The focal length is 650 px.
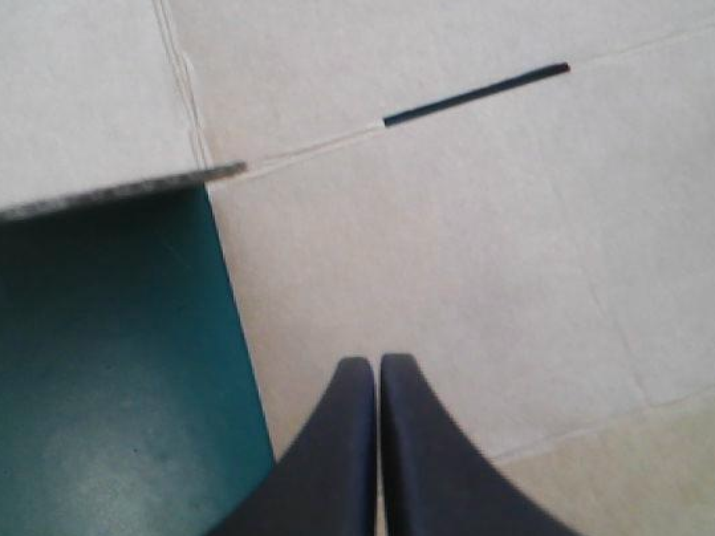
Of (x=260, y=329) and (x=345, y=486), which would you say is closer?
(x=345, y=486)

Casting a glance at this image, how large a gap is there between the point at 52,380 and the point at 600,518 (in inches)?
6.43

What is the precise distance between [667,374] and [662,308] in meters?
0.019

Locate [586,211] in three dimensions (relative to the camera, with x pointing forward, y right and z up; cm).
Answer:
(19.9, 7.0, 1.7)

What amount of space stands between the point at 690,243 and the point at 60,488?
7.82 inches

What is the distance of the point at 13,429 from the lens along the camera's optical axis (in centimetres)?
19.8

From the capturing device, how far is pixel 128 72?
0.208m

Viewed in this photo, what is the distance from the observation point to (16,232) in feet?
0.667

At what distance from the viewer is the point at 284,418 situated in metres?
0.196

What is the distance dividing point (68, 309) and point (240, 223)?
57mm

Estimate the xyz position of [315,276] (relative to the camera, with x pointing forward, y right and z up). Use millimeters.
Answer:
(200, -13, -3)

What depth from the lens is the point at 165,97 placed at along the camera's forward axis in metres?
0.207

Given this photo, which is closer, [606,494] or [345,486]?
[345,486]

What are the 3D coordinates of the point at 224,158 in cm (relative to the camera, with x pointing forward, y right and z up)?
(20.4, -4.1, 3.4)

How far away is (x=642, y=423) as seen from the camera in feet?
0.633

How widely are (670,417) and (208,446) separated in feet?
0.440

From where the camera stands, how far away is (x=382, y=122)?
20.4 cm

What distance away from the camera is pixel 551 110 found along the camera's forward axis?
203 millimetres

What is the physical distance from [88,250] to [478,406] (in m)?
0.126

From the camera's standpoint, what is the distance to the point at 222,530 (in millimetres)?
70
